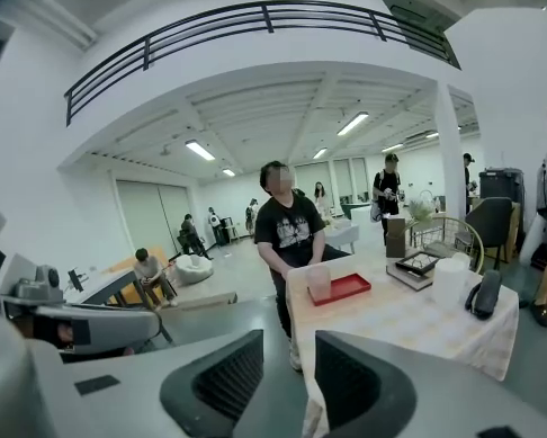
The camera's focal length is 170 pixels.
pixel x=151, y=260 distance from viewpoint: 2.22 metres
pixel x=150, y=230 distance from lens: 3.35 metres
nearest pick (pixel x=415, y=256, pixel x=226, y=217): pixel x=415, y=256
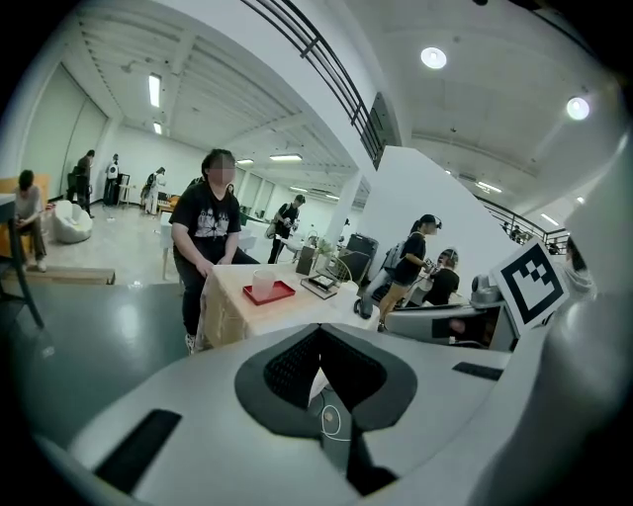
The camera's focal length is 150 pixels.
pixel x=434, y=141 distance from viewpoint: 3.49 metres
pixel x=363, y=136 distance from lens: 2.80 metres
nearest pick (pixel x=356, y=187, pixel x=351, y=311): pixel x=351, y=311
